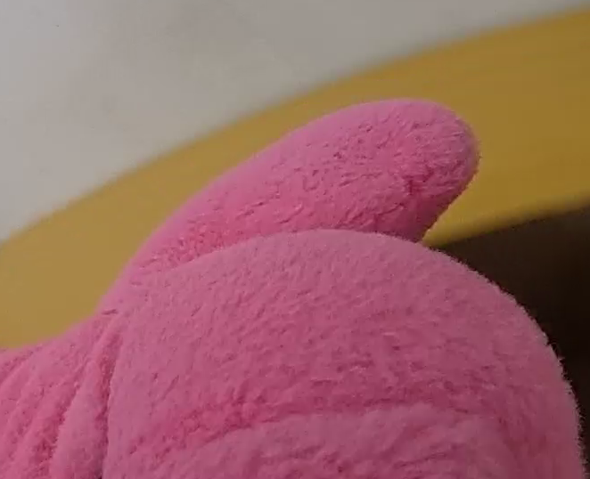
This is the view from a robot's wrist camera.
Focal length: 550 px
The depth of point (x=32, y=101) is 66.8 cm.
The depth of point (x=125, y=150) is 70.2 cm.
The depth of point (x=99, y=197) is 72.1 cm.
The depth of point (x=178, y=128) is 66.5 cm.
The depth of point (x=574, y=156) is 30.4 cm.
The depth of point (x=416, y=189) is 12.9 cm.
